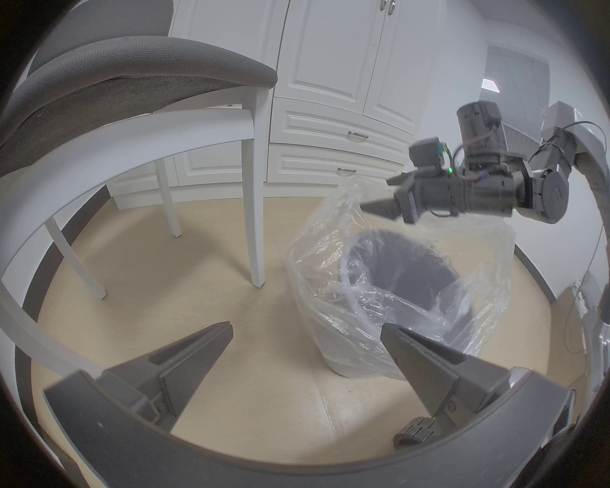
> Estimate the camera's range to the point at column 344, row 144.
About 68 cm.
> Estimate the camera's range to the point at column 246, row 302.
About 38 cm.
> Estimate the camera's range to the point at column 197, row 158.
About 55 cm.
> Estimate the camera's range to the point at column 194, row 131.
About 12 cm.
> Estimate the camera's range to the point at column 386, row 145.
About 72 cm.
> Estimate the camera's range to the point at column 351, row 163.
About 77 cm.
